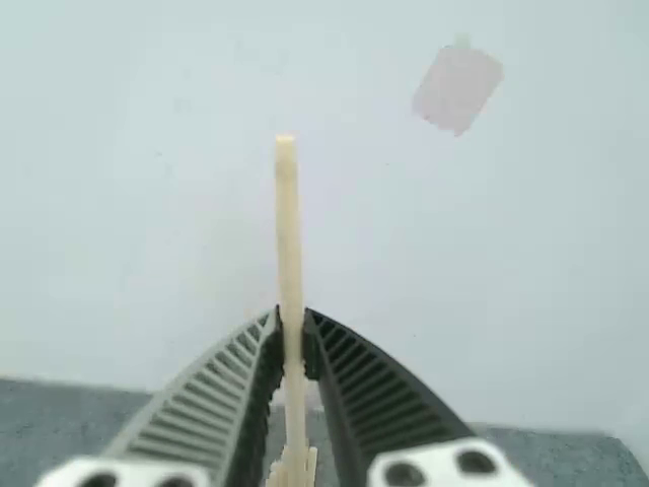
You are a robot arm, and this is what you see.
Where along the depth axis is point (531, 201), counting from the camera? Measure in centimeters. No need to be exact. approximately 44cm
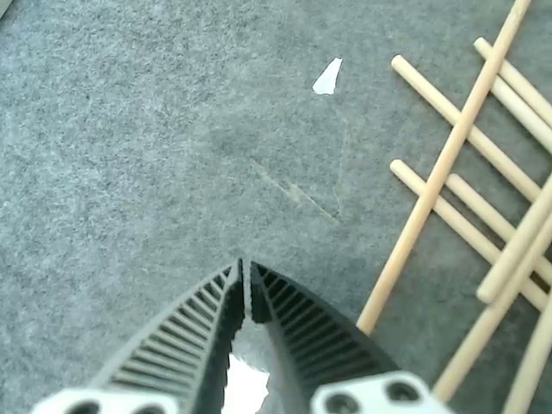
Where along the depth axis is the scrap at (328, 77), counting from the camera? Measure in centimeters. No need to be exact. approximately 15cm
